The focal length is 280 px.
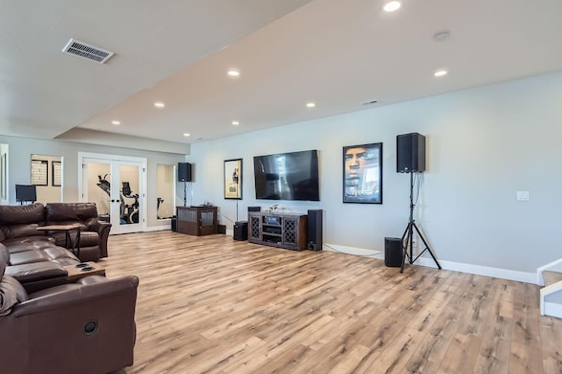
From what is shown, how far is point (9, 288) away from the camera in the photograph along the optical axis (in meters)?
1.53

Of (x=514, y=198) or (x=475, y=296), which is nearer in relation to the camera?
(x=475, y=296)

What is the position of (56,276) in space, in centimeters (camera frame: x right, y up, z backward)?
(-174, -70, -214)

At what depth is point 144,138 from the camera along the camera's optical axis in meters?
7.91

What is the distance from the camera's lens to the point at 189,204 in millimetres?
8996

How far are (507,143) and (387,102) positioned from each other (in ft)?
5.79

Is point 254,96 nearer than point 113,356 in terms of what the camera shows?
No

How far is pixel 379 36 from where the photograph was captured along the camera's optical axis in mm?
2614

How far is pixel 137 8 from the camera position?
5.92 feet

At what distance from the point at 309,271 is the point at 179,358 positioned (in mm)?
2440

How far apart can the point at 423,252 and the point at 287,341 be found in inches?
124

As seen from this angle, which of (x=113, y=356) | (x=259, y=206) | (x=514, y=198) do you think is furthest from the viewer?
(x=259, y=206)

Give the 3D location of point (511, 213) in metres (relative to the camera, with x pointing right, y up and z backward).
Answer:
(3.10, -0.36, -3.79)

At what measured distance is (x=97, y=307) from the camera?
1.69 m

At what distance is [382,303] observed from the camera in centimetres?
297

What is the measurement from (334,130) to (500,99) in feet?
8.49

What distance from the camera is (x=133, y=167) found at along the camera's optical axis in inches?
320

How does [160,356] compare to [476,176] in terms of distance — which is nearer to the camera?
[160,356]

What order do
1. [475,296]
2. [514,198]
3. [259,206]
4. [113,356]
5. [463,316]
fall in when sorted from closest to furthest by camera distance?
[113,356]
[463,316]
[475,296]
[514,198]
[259,206]

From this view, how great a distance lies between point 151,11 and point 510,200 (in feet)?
15.1

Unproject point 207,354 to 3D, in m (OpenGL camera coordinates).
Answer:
(-0.54, -1.24, -2.05)

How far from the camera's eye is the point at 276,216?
5.98 m

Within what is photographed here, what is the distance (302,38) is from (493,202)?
343 centimetres
